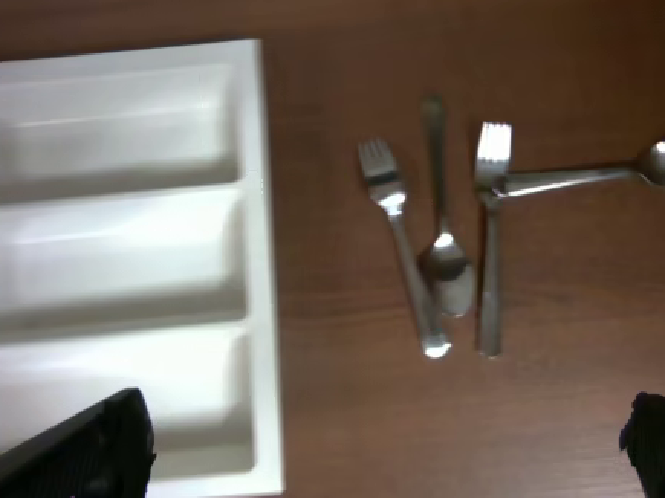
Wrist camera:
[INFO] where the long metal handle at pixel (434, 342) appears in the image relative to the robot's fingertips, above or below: above
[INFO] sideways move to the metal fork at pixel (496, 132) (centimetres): right 9.1
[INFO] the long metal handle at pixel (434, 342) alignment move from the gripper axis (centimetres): right 3.5, then down 17.1
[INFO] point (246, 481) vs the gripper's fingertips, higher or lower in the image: lower
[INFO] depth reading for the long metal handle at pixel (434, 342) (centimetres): 39.6
